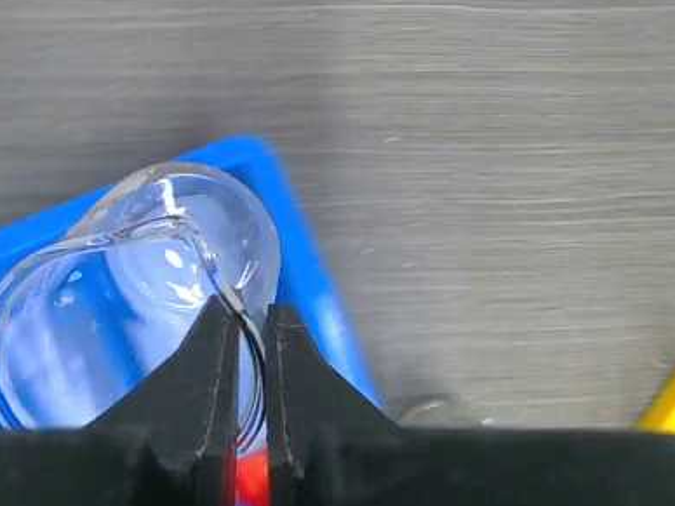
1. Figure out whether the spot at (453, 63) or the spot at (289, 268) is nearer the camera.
spot at (289, 268)
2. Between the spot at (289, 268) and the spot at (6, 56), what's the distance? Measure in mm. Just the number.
188
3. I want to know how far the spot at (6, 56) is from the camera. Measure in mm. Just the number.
317
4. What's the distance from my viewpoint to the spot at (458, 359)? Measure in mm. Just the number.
359
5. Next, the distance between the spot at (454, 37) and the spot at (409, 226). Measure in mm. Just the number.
98
